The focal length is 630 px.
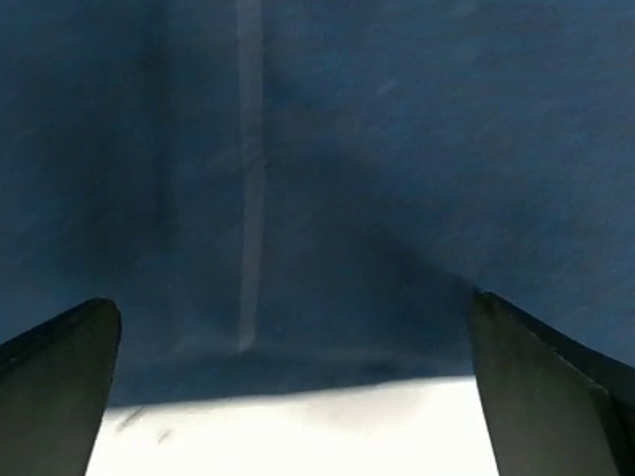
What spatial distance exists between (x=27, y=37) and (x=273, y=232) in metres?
0.075

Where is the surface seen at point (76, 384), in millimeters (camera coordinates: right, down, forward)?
(-47, 29, 122)

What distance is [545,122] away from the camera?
0.152 meters

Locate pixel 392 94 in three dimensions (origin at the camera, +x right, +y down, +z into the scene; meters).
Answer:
(0.018, -0.034, 0.150)

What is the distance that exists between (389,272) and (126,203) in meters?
0.070

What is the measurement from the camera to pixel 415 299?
16.7 cm

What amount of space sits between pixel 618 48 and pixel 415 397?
0.105 meters

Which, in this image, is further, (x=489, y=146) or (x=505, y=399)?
(x=489, y=146)

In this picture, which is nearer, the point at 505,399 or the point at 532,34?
the point at 505,399

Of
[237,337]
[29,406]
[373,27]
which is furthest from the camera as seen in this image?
[237,337]

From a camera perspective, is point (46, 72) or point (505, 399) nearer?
point (505, 399)

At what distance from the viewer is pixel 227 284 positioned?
0.167 meters

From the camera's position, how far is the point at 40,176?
15.8 centimetres

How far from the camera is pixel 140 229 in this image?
163mm

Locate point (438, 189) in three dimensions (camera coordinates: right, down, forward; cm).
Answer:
(3.0, -1.2, 15.7)

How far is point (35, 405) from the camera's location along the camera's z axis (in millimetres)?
105

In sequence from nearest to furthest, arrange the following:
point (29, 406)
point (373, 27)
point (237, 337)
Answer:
point (29, 406), point (373, 27), point (237, 337)

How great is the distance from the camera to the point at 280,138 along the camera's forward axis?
15.4cm

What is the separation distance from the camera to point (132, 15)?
0.474 ft

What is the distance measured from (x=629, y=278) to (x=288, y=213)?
91 mm

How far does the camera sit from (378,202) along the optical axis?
159 millimetres

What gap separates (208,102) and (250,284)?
48 mm

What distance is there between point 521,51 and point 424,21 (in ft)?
0.079
